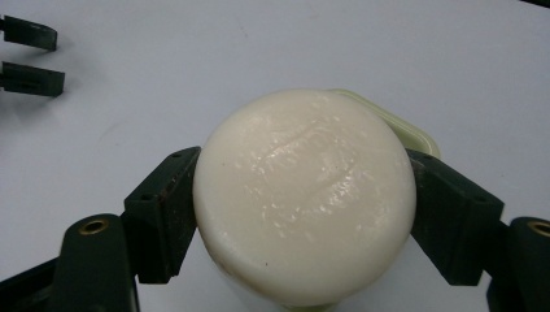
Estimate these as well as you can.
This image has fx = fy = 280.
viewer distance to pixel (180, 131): 22.4 cm
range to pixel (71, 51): 29.7 cm
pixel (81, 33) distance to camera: 31.4 cm
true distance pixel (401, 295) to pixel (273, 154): 12.5 cm
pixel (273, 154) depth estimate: 7.8 cm
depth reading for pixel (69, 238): 6.1 cm
